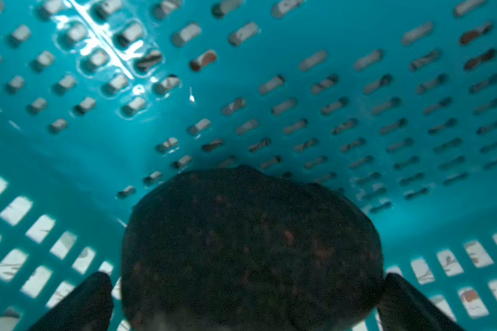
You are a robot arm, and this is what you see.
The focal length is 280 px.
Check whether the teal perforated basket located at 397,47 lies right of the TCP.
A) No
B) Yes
B

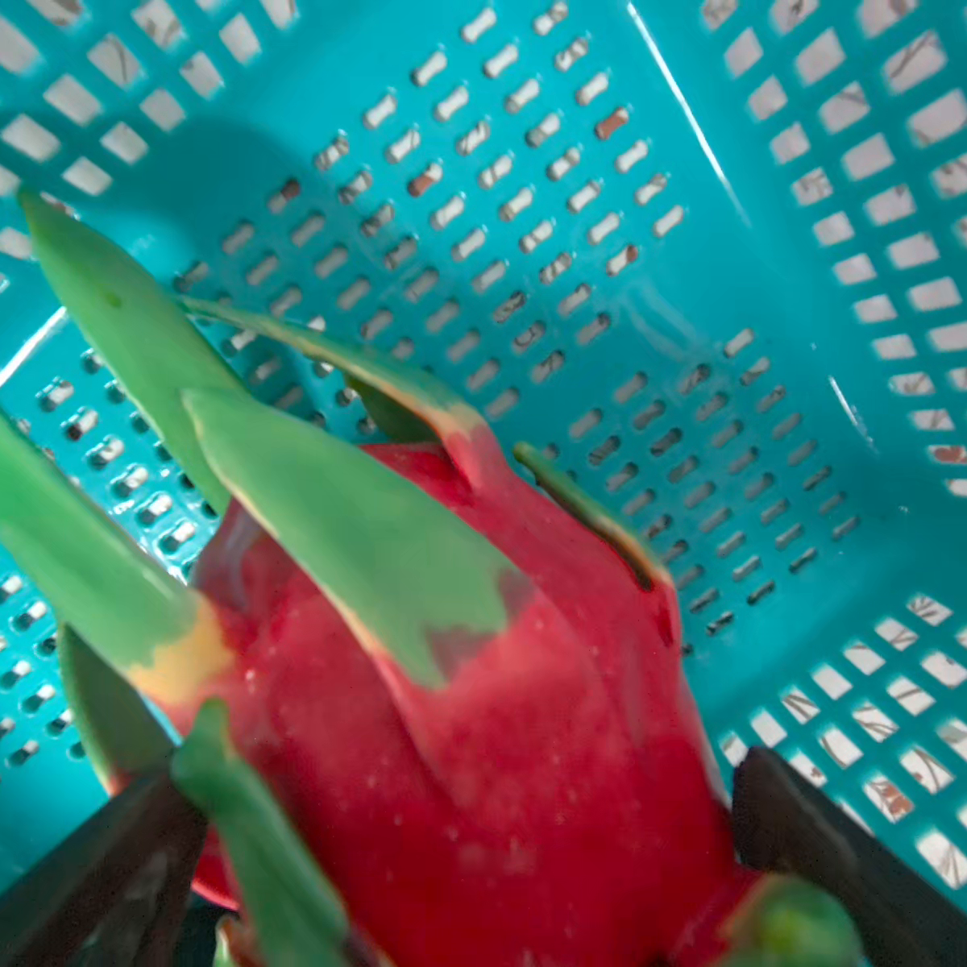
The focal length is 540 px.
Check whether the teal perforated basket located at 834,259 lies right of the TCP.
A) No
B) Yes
B

